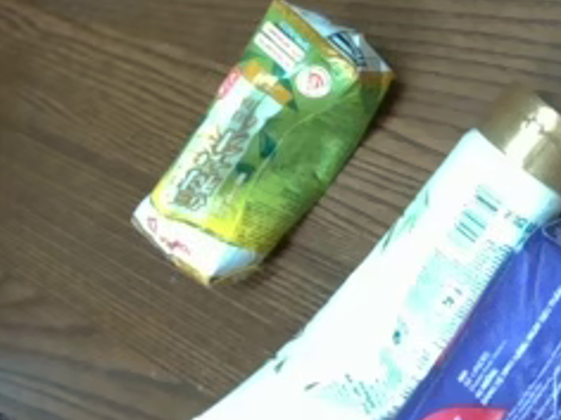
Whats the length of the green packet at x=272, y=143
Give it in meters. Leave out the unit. 0.13
